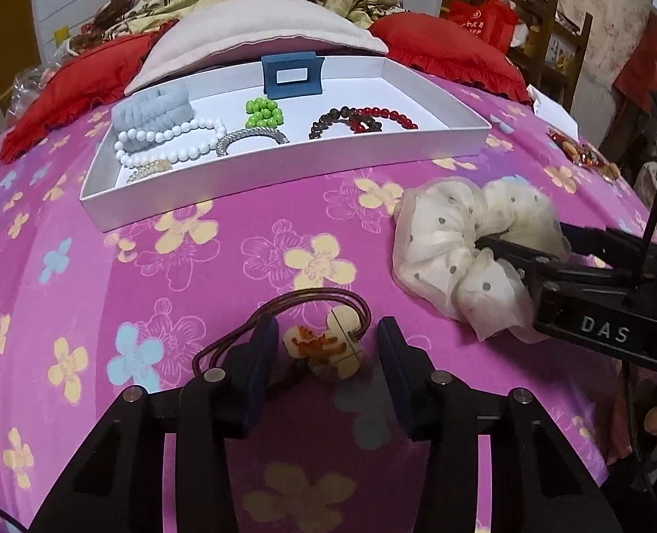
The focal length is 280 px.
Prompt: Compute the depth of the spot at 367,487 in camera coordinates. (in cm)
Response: 9.1 centimetres

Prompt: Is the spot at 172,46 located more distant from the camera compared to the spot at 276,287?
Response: yes

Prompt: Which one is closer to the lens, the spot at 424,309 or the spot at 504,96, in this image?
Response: the spot at 424,309

